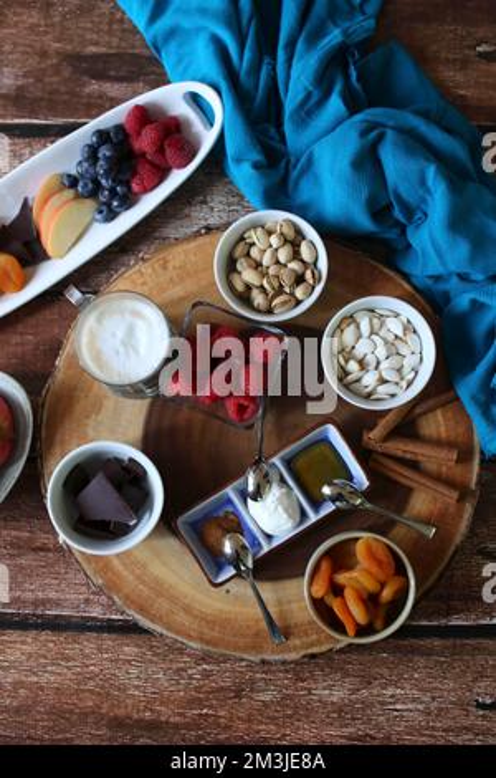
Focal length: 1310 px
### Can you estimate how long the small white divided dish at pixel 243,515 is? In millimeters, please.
151 millimetres

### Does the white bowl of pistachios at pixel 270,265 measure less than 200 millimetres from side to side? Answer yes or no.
Yes

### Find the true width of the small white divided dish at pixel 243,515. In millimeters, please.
63 millimetres

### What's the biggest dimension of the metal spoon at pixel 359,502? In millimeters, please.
96 millimetres

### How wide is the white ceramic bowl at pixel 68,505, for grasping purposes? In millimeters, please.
92 millimetres

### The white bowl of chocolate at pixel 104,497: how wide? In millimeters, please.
92 millimetres

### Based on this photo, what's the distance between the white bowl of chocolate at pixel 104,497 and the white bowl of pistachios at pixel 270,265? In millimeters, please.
228 millimetres

